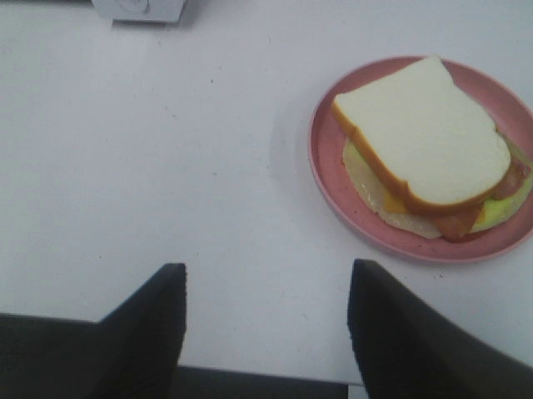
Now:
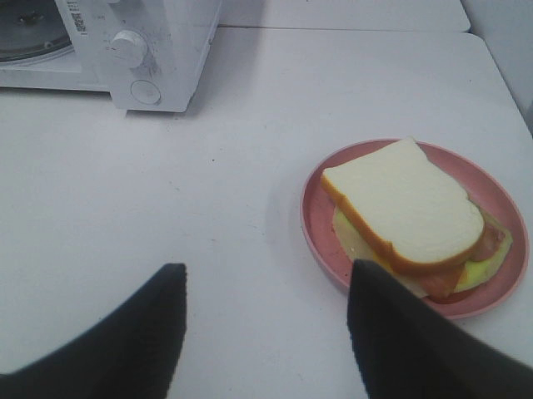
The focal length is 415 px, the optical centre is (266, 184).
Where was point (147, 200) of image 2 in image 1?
[141, 128]
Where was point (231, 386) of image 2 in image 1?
[235, 324]
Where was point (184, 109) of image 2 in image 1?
[177, 18]
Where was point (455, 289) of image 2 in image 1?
[472, 230]
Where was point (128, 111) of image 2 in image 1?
[115, 22]
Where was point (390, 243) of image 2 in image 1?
[405, 182]
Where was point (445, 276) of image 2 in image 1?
[463, 217]
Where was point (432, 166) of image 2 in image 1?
[458, 92]
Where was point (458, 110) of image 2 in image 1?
[490, 18]
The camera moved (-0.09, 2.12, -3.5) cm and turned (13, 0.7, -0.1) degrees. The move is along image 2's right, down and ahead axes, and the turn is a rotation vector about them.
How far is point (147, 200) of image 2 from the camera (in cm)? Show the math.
In image 1: (141, 128)
Lens distortion: small
Corrected for the turn = (141, 128) rotated by (-13, -0.7, 0.1) degrees = (136, 222)
Parallax in y = 222 − 200 = 22 px
Pixels from centre = 222 − 184 = 38 px
Depth = (focal length × move down − pixels from centre × move ahead) / parallax = (415 × 2.12 − 38 × (-3.5)) / 22 = (879.8 − (-133)) / 22 = 1012.8 / 22 = 46.0 cm
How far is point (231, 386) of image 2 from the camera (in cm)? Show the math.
In image 1: (235, 324)
Lens distortion: small
Corrected for the turn = (235, 324) rotated by (-13, -0.7, 0.1) degrees = (226, 440)
Parallax in y = 440 − 386 = 54 px
Pixels from centre = 440 − 184 = 256 px
Depth = (focal length × move down − pixels from centre × move ahead) / parallax = (415 × 2.12 − 256 × (-3.5)) / 54 = (879.8 − (-896)) / 54 = 1775.8 / 54 = 32.9 cm
